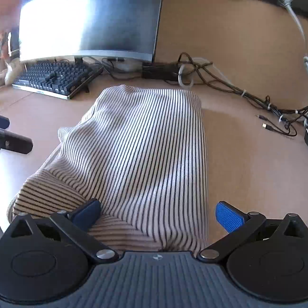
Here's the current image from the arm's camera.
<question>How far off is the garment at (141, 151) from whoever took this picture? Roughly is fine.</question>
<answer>7 inches</answer>
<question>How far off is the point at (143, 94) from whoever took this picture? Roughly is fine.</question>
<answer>11 inches</answer>
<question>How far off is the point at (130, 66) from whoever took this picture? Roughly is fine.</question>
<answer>20 inches</answer>
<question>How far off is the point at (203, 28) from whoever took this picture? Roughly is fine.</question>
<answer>15 inches</answer>
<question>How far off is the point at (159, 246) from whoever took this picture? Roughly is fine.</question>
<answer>5 inches</answer>
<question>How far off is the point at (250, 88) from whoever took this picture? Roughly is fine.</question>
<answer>16 inches</answer>
